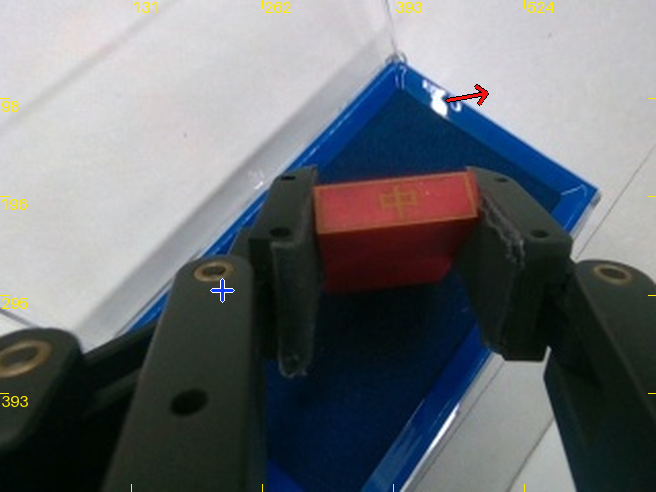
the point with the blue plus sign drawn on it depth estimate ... 72 millimeters
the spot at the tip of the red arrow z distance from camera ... 170 millimeters
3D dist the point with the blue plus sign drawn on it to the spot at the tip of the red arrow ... 142 millimeters
